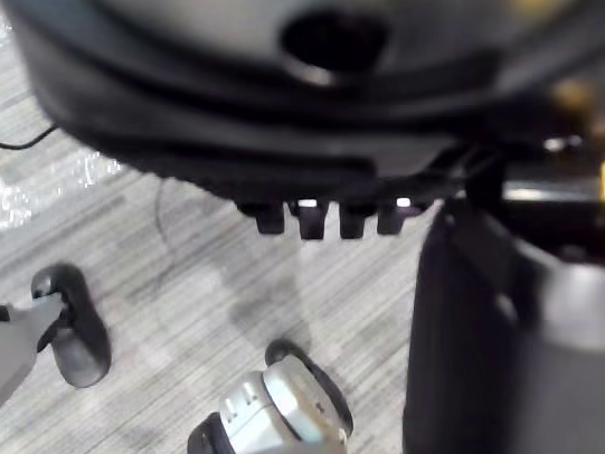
Estimate the distance between the camera and point (121,433). (Unit: mm) Roughly is fine. About 570 millimetres from the camera.
Which has the lower depth value, point (446,101) or point (121,311)? Point (446,101) is nearer.
distance from camera to point (503,74) in mm? Roughly is fine. Depth: 45 millimetres.
Give the range difference of point (248,300) relative to point (139,45). (Unit: mm) Roughly is fine. Just about 548 millimetres.
If I'm looking through this camera, how far away is point (143,320) in mm? Roughly is fine. Roughly 580 millimetres.
Length of the straight line joining point (503,74) and point (121,433) in mm? Roughly is fine. I'd say 723 millimetres.
How far is point (139,45) to point (248,300) in mm? Roughly is fine. About 574 millimetres, straight-line.
